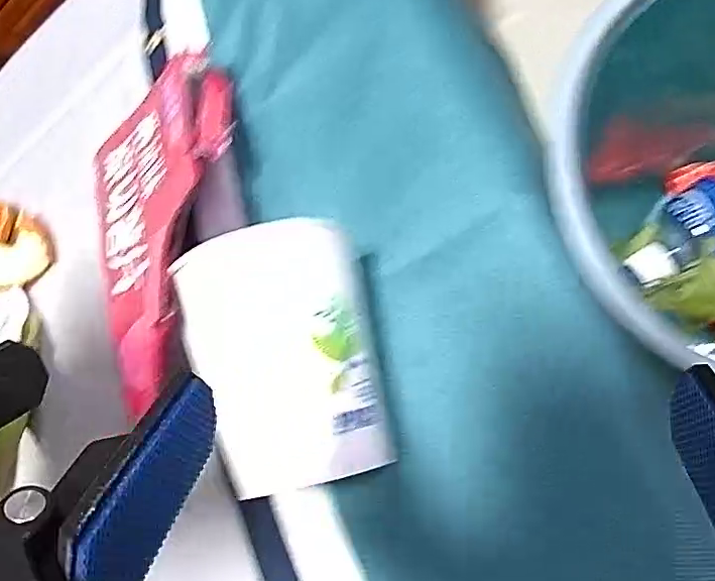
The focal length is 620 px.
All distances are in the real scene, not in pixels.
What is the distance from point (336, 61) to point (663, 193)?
306 mm

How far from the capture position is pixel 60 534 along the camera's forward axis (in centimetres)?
7.3

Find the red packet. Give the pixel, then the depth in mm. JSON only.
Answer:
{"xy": [146, 217], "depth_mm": 298}

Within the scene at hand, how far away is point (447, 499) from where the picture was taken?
20.7 cm

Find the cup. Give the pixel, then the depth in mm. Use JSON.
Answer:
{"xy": [288, 348], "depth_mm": 190}

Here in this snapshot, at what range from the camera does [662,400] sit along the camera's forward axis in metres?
0.193

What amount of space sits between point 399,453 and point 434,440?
14 millimetres

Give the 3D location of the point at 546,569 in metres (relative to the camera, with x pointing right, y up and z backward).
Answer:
(0.059, -0.094, -0.184)

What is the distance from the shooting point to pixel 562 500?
0.187 metres

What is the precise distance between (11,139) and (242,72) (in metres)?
0.263

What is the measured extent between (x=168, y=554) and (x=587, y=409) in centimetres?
20.0

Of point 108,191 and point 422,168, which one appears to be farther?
point 108,191

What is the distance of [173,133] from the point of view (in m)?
0.283

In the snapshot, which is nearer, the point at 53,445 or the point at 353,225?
the point at 353,225

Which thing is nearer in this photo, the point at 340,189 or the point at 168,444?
the point at 168,444

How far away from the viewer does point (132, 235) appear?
307 mm

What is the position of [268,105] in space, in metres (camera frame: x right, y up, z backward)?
(-0.045, 0.089, -0.292)

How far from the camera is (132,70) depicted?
1.204ft

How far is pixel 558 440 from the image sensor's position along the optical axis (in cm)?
19.2
